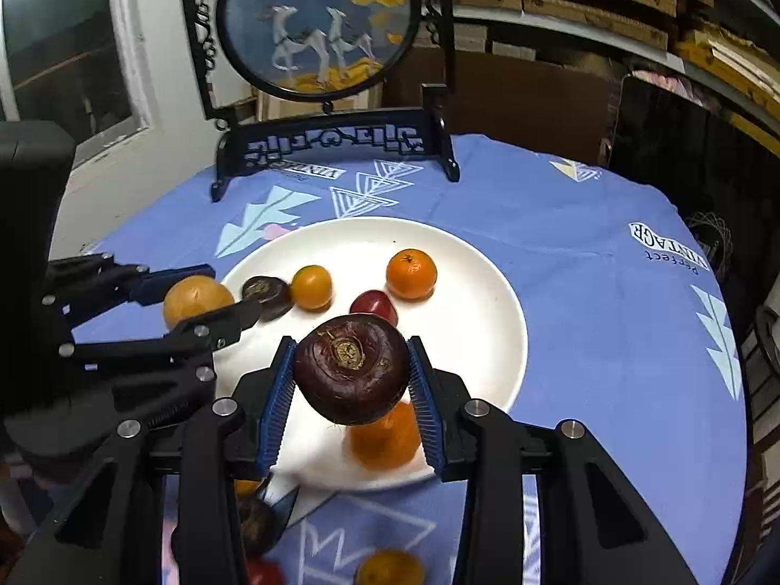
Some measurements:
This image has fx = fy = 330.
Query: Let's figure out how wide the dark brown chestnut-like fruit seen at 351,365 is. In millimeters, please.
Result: The dark brown chestnut-like fruit seen at 351,365 measures 39mm across.
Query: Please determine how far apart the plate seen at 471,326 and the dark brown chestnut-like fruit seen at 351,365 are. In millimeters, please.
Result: Between the plate seen at 471,326 and the dark brown chestnut-like fruit seen at 351,365, the distance is 181mm.
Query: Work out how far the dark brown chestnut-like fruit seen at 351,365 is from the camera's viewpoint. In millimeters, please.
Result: Relative to the camera, the dark brown chestnut-like fruit seen at 351,365 sits at a depth of 105mm.
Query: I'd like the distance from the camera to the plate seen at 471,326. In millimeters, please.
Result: The depth of the plate seen at 471,326 is 256mm.
